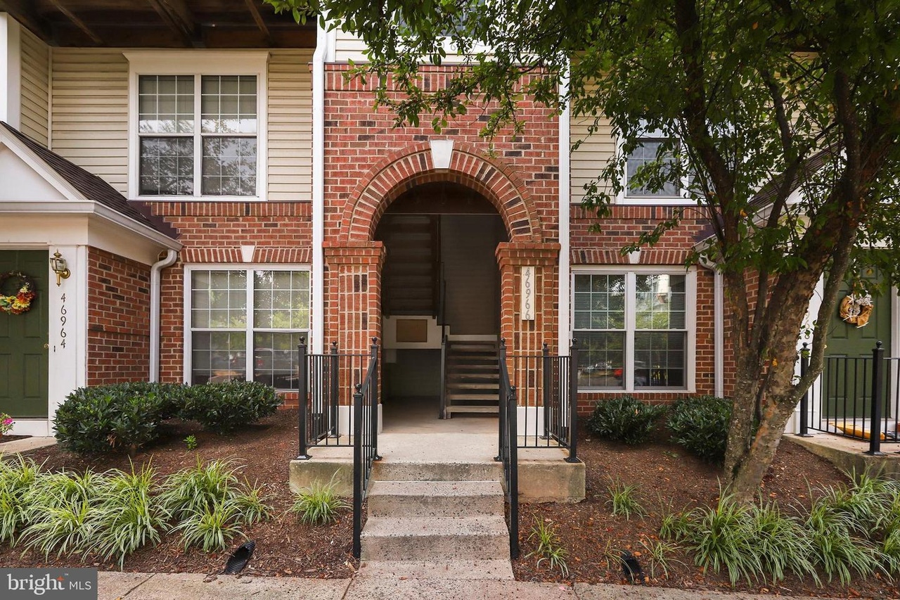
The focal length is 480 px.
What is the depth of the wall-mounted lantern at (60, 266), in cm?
539.1
